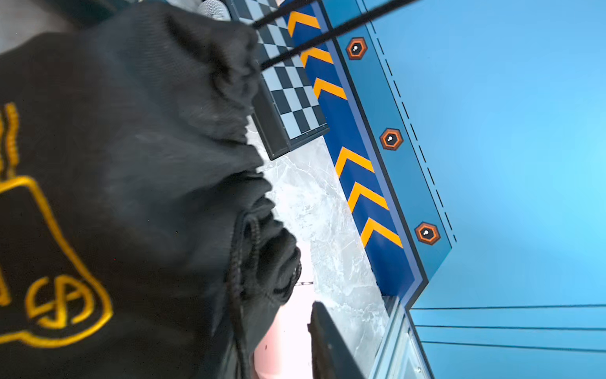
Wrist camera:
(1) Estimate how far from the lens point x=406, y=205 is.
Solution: 58.9 centimetres
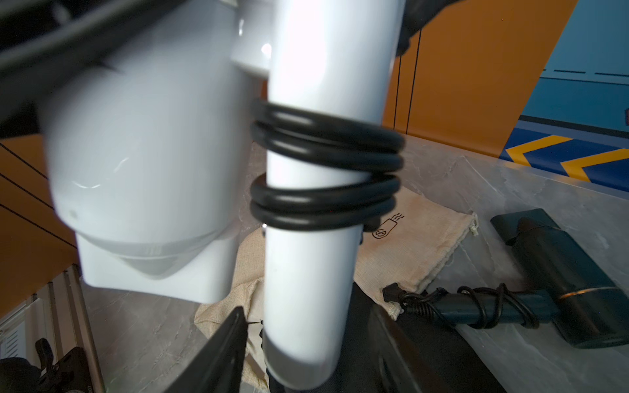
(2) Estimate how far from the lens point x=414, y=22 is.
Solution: 6.7 centimetres
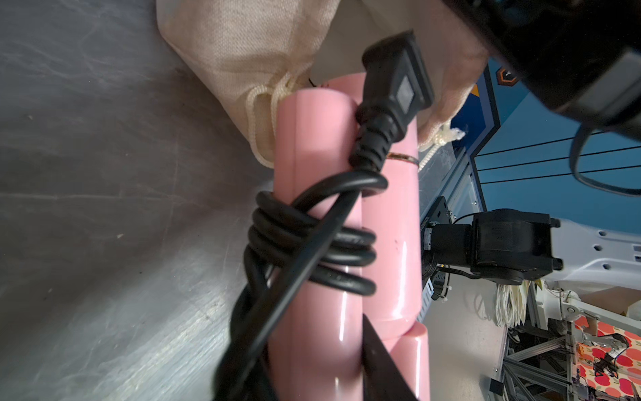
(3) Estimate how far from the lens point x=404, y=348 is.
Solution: 10.8 centimetres
